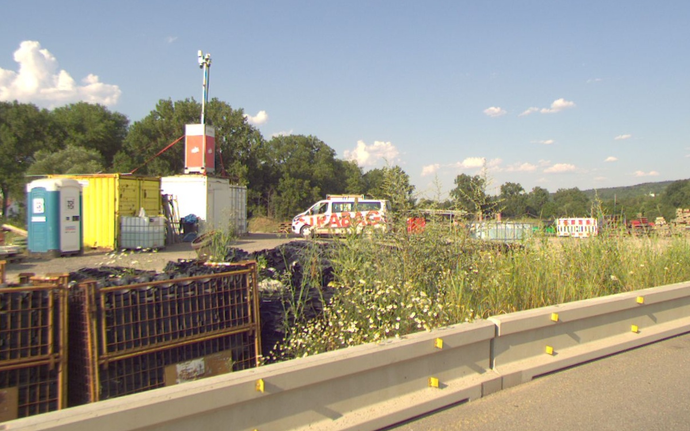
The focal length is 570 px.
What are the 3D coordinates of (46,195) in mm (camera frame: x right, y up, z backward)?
(-8833, 583, -17301)

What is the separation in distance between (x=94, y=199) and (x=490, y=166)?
18.3m

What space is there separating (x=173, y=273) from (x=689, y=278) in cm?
558

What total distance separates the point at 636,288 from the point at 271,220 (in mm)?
35537

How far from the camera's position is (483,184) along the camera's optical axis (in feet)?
16.1

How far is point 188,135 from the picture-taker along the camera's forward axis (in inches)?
1042

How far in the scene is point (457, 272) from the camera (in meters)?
5.71

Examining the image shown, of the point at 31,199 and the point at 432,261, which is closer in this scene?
the point at 432,261

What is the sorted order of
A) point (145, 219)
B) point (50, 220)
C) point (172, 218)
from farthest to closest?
point (172, 218)
point (145, 219)
point (50, 220)

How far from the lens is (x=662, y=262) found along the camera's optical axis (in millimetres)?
7416

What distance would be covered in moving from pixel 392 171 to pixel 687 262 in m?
4.38

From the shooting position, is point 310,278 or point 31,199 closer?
point 310,278

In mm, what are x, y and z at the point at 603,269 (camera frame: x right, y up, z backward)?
(2972, -599, -6469)

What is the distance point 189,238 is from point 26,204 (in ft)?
25.9

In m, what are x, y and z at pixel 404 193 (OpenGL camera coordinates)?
(0.58, 0.21, -5.54)

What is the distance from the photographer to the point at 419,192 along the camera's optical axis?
5.56m

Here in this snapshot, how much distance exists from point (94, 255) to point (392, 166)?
587 inches

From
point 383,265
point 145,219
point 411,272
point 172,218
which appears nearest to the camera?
point 383,265

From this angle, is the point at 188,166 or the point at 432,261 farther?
the point at 188,166

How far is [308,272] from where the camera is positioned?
7.08 metres

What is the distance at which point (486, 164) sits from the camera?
4901 mm

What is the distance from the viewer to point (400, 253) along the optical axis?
5398 millimetres

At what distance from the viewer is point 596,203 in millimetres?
7469
